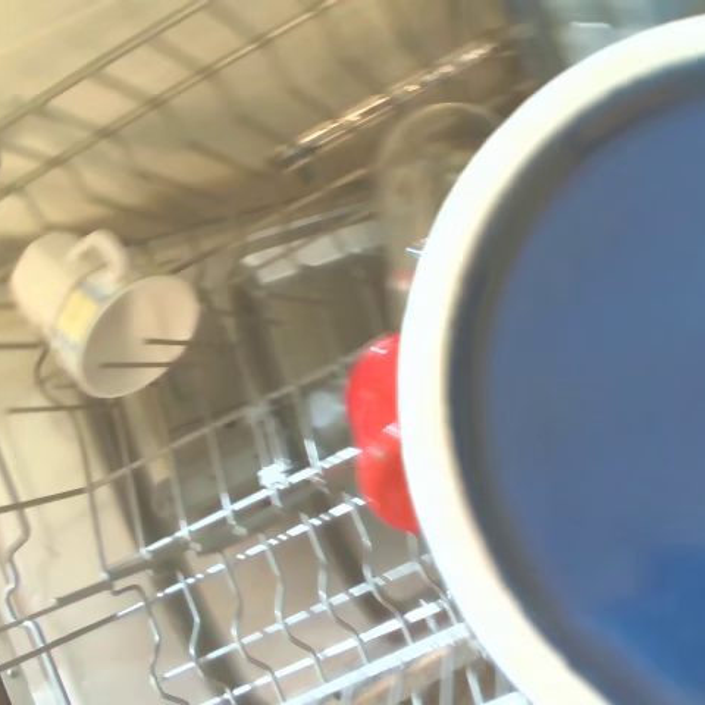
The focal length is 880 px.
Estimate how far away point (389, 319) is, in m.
0.558
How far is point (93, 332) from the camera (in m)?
0.488
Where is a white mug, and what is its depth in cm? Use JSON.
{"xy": [115, 323], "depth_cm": 49.8}
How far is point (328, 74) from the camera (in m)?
0.488
